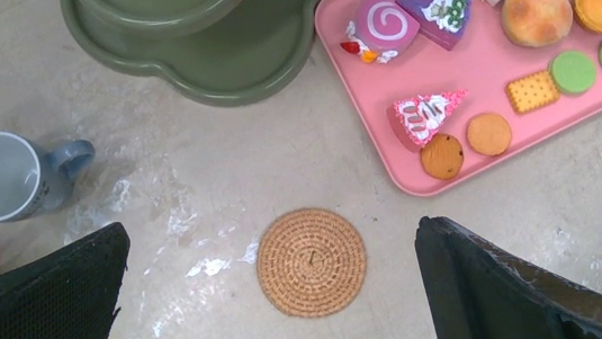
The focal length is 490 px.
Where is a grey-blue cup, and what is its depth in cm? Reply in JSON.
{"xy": [11, 178], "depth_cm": 41.9}
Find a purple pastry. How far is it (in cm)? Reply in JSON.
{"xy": [442, 11], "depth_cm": 45.1}
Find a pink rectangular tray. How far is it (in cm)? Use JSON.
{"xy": [485, 62], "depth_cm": 48.4}
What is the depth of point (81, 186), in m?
0.45
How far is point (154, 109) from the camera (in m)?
0.46
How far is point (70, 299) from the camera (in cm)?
10.7
